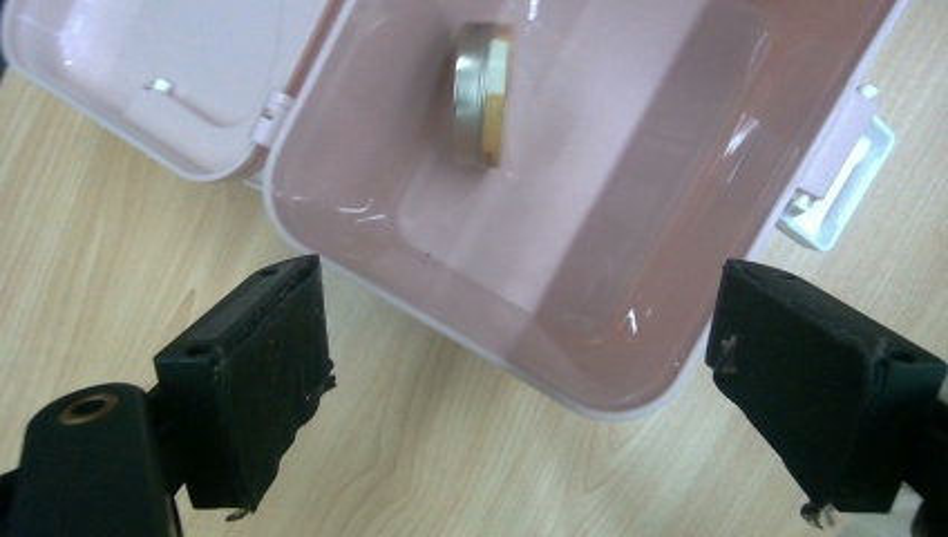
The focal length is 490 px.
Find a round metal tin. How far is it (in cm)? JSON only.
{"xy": [486, 95], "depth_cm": 22.8}
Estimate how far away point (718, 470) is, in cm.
27.0
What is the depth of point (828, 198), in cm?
17.0
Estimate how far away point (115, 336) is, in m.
0.33
